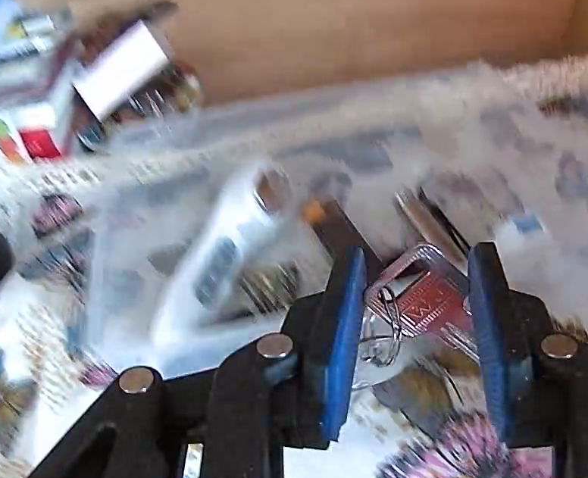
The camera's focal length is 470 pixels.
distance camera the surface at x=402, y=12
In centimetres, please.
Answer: 38.7 centimetres
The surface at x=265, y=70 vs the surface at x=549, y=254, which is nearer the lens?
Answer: the surface at x=549, y=254
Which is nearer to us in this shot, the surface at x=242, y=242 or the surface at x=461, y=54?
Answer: the surface at x=242, y=242
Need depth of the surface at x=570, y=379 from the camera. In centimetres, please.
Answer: 6.6 centimetres
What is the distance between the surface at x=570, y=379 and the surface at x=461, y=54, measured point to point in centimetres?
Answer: 44.0 centimetres
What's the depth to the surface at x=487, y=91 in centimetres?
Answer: 36.9 centimetres
